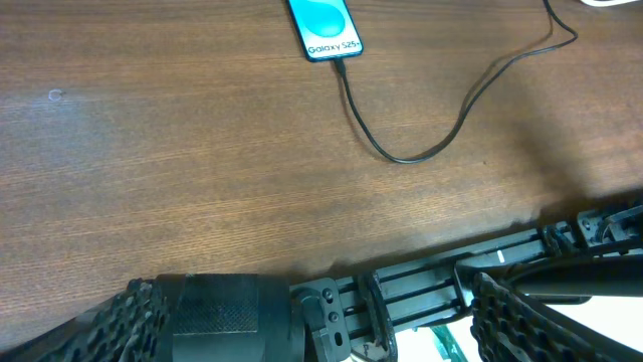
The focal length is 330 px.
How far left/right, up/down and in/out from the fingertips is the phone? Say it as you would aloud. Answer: Right eight millimetres, up fifty-six millimetres and forward three hundred seventy millimetres.
